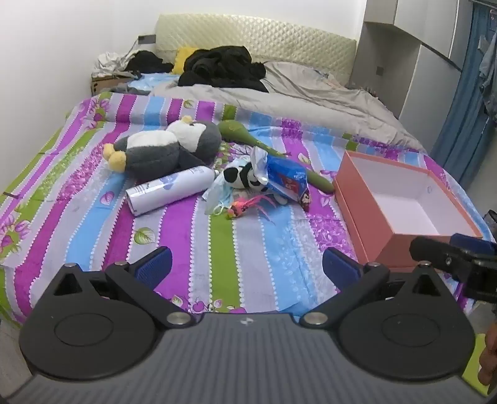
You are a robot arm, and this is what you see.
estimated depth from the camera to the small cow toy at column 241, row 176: 52.1 centimetres.
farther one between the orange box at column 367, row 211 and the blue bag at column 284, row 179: The blue bag.
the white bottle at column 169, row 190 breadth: 5.7 centimetres.
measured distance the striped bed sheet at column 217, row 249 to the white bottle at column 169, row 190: 16.5 centimetres.
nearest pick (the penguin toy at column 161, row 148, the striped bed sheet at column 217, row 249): The striped bed sheet.
